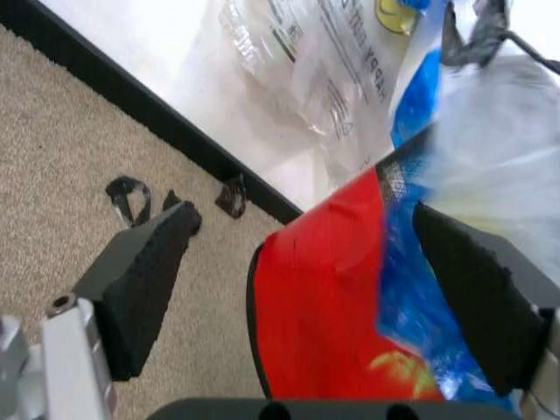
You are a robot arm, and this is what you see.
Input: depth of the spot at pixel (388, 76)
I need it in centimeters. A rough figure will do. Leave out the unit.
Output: 39
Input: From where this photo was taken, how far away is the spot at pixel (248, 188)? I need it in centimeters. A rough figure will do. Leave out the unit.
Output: 57
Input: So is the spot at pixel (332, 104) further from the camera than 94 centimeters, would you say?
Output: No.
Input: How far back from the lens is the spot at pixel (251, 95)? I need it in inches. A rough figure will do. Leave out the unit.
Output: 18
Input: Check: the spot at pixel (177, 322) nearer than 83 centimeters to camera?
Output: Yes.
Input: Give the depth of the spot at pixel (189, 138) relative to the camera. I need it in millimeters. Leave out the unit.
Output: 477
